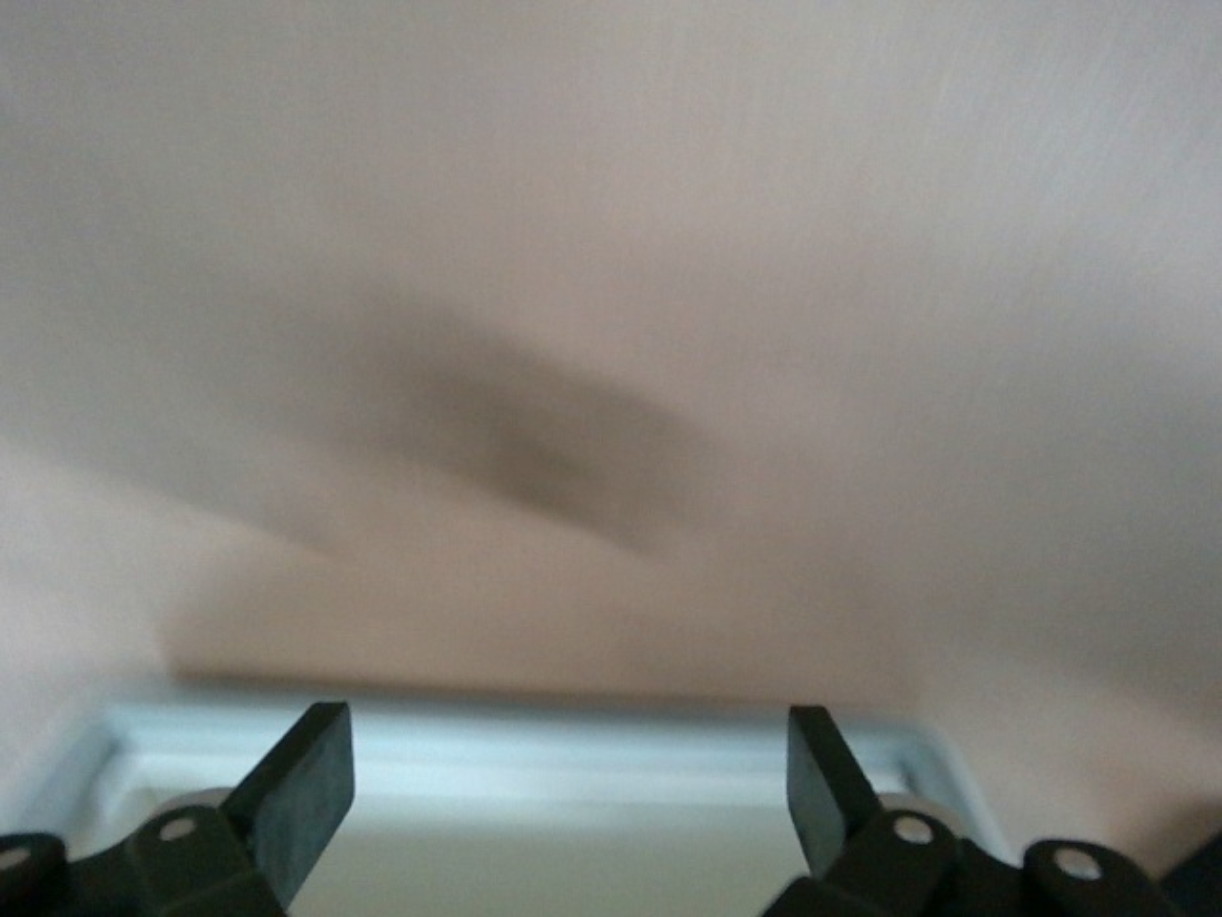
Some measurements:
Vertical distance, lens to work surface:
6.9 inches
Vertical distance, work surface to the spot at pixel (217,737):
0.8 inches
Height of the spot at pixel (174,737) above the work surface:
0.8 inches
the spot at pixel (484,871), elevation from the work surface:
1.0 inches
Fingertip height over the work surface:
2.7 inches
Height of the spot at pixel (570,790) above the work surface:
0.8 inches
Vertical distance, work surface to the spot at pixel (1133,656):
0.0 inches
